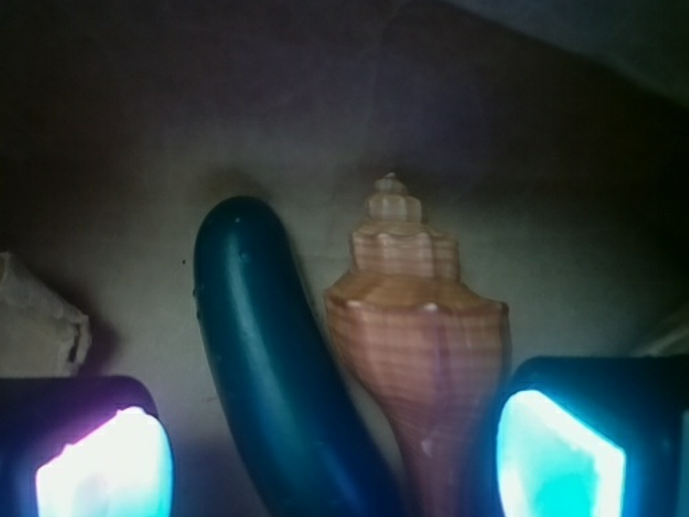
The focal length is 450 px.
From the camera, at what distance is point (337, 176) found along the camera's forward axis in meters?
0.10

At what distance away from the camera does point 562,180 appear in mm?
99

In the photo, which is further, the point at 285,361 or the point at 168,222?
the point at 168,222

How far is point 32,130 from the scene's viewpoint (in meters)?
0.09

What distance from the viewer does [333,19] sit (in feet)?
0.24

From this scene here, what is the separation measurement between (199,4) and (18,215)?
7.2 cm

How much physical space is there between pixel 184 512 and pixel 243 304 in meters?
0.05

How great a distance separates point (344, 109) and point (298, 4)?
0.076ft

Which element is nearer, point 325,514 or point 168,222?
point 325,514

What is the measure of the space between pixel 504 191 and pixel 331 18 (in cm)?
5.4

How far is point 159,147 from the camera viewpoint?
0.320 feet

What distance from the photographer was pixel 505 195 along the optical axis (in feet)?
0.33

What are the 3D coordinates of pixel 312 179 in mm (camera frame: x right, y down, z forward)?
(-7, -18, 101)

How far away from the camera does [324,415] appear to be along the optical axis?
0.08 metres

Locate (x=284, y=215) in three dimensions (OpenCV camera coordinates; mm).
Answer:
(-14, -10, 103)

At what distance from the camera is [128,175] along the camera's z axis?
10.1 centimetres

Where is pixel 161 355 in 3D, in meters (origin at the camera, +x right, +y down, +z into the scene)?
(-0.041, 0.022, 0.097)

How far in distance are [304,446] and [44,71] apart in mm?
89

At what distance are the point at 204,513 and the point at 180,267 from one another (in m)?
0.05

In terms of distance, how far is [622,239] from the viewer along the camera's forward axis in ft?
0.33
